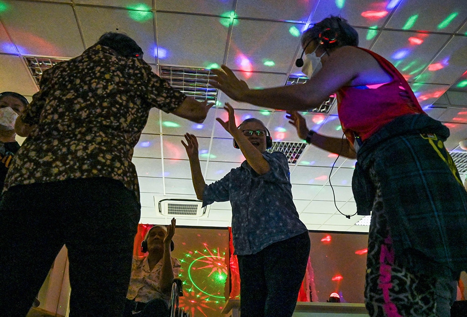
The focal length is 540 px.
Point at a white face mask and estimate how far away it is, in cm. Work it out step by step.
Location: (312, 64)
Edges: (307, 75), (318, 46)
Apparent size = √((318 - 307)² + (75 - 46)²) = 31 px
Actual size ≈ 12.5 cm
Distance = focal length × actual size / apparent size = 540 × 12.5 / 31 = 217.7 cm
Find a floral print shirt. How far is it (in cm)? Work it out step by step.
Location: (90, 118)
Edges: (4, 187), (151, 70)
Apparent size = √((151 - 4)² + (187 - 70)²) = 188 px
Actual size ≈ 66.2 cm
Distance = focal length × actual size / apparent size = 540 × 66.2 / 188 = 190.1 cm
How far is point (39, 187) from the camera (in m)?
1.766
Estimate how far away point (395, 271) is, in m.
1.694
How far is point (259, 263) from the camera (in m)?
2.611
